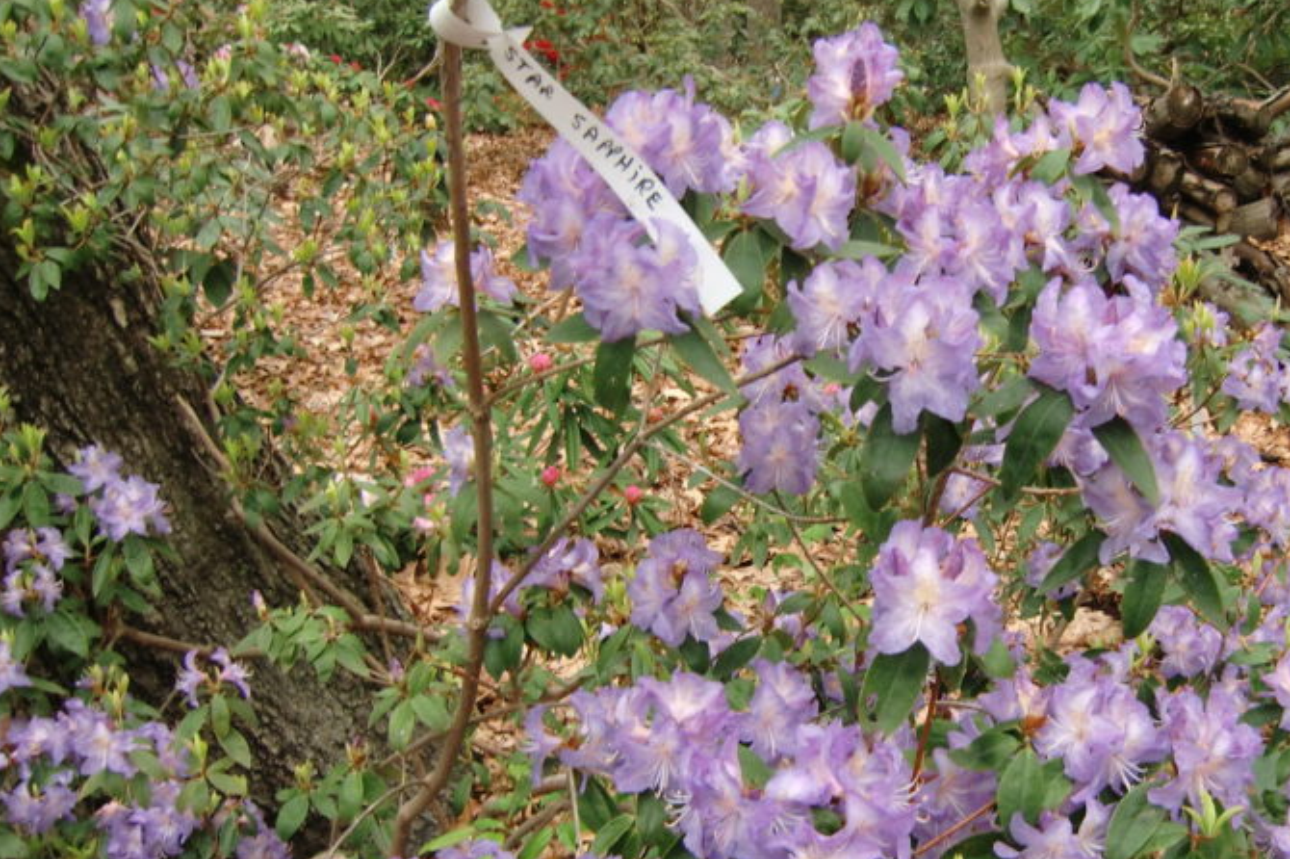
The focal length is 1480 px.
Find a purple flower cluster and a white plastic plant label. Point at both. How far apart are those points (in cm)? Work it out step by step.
Purple flower cluster: at (605, 226), depth ≈ 59.5 cm
White plastic plant label: at (584, 135), depth ≈ 60.0 cm
Offset across the image ≈ 3.9 cm
Depth offset = 60.0 − 59.5 = 0.5 cm
Total distance = √(offset across the image² + depth offset²) = √(3.9² + 0.5²) = 3.9 cm
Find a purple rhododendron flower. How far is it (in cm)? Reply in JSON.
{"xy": [930, 594], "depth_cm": 62.0}
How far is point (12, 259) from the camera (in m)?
0.987
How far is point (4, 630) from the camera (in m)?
0.930
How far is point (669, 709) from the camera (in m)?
0.638
